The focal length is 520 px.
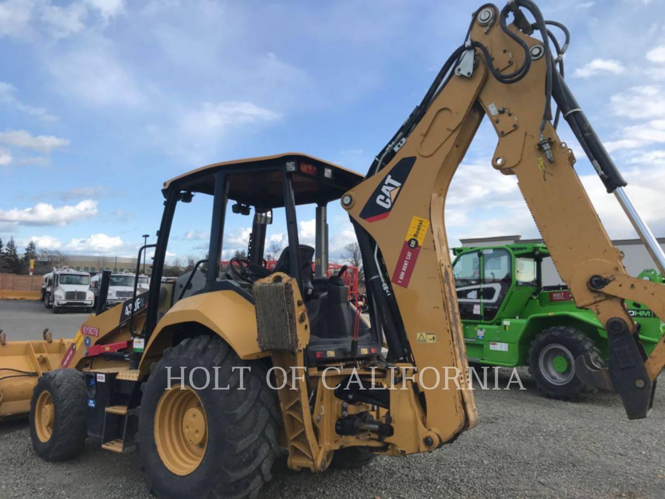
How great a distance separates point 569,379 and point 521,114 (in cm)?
575

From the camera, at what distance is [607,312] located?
9.61 ft

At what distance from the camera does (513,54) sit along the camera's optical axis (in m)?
3.27

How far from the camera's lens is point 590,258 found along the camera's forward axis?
2973 mm

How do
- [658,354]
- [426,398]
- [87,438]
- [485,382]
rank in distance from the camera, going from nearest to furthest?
[658,354] → [426,398] → [87,438] → [485,382]

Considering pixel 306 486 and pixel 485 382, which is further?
pixel 485 382

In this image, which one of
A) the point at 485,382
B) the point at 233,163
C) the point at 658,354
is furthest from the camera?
the point at 485,382

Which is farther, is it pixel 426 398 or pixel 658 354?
pixel 426 398

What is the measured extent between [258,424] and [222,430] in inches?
9.3

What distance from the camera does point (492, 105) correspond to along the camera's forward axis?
3.35m

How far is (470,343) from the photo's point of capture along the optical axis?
9125 millimetres

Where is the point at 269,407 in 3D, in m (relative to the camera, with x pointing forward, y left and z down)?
(3.47, 0.42, 1.05)

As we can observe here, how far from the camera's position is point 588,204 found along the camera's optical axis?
3.02m

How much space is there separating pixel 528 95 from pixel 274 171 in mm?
1860

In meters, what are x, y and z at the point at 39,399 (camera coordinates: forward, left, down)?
(5.02, 2.83, 1.45)

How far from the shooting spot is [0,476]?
439cm

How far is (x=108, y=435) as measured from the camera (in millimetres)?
4402

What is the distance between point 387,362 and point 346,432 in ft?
1.89

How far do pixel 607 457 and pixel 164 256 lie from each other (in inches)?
182

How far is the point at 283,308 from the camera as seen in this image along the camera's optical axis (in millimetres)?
3285

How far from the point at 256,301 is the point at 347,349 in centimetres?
84

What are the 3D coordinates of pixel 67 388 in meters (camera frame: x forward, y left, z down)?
(4.82, 2.45, 1.29)

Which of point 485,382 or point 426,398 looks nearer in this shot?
point 426,398
